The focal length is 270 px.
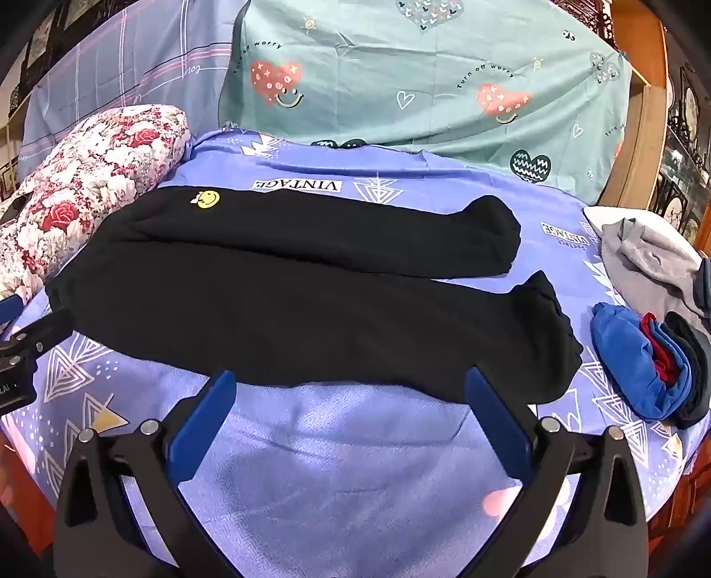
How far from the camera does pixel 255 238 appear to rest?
0.337 m

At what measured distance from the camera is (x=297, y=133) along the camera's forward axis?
0.649m

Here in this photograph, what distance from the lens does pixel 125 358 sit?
0.194 m

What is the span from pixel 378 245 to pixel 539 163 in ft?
2.230

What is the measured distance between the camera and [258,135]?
60.8 centimetres

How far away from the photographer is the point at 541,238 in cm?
45.6

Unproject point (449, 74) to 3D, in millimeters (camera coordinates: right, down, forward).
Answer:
(244, -536, 490)

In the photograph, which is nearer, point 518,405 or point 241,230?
point 518,405

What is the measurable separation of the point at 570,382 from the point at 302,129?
77.5 cm

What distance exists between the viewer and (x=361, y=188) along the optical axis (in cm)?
47.7

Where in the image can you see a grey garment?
(653, 262)

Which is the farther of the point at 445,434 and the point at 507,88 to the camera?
the point at 507,88

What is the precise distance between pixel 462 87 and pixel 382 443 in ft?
2.457

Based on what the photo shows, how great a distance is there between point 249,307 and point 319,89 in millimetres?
595

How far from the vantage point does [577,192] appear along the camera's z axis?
0.626 meters

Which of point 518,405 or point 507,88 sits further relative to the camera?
point 507,88

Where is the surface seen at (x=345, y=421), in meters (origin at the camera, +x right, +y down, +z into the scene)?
(-0.005, 0.096, 0.183)

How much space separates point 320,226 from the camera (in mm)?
375
